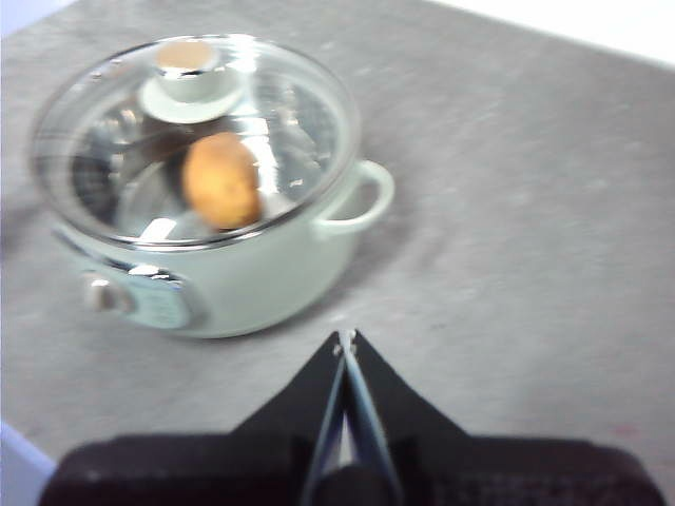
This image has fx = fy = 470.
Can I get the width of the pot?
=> 23.0 centimeters
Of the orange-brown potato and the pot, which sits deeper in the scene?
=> the orange-brown potato
